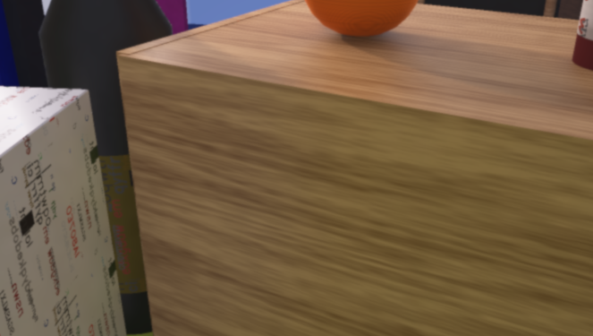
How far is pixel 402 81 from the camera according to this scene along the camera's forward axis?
0.291m

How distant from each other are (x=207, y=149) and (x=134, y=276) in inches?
7.30

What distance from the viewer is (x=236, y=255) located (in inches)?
13.57

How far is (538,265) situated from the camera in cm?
25.5

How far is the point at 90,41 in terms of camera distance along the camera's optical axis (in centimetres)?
39.2

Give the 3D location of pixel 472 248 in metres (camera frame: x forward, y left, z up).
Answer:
(0.267, -0.078, -0.036)

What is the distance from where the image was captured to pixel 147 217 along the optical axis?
0.371 metres

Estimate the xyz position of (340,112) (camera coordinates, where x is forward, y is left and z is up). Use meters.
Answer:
(0.276, -0.020, 0.025)

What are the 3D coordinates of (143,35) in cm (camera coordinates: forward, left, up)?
(40.4, 10.0, 8.6)

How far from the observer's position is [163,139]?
339 millimetres

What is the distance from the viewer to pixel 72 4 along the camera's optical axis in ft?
1.293

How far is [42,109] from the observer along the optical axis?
33.5cm

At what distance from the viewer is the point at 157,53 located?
33.7 centimetres
